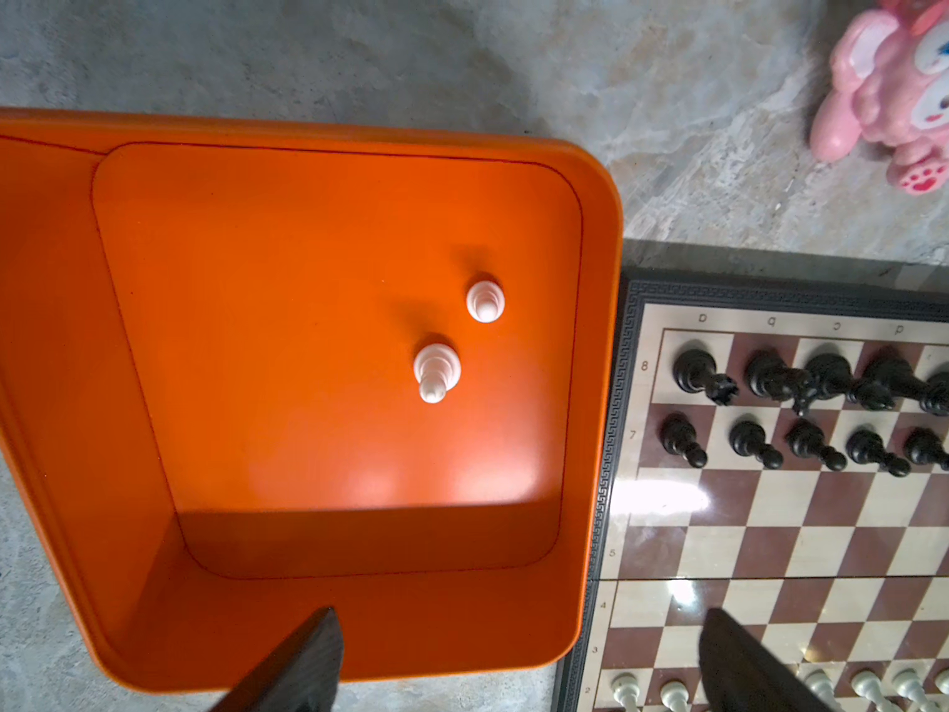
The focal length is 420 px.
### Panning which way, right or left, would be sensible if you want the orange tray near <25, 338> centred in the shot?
left

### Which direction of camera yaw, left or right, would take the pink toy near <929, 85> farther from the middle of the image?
left

